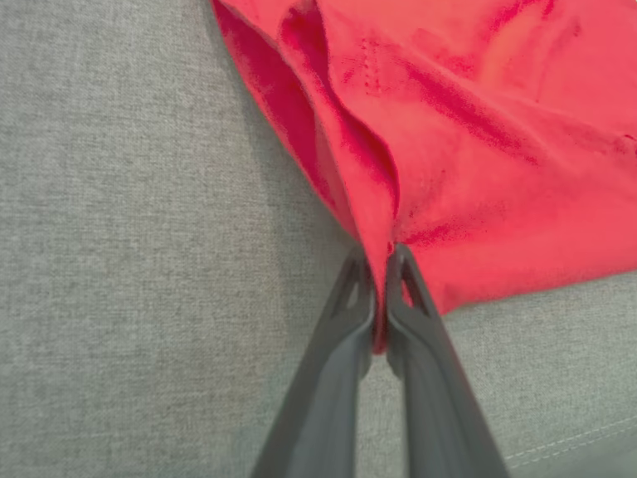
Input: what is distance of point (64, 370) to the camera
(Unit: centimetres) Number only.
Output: 12.4
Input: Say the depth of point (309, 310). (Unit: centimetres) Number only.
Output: 14.8
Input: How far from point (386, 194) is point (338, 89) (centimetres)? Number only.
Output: 4.4
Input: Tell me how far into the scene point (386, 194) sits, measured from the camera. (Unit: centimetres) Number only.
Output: 13.8
